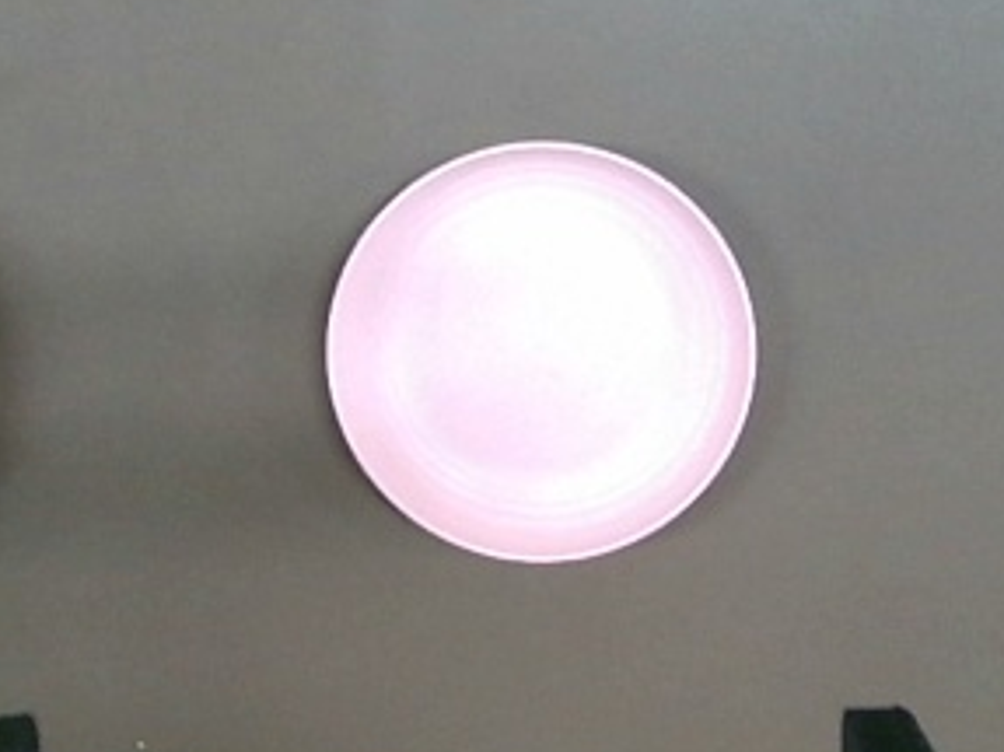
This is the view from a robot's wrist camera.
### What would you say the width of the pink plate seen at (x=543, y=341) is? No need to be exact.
8 in.

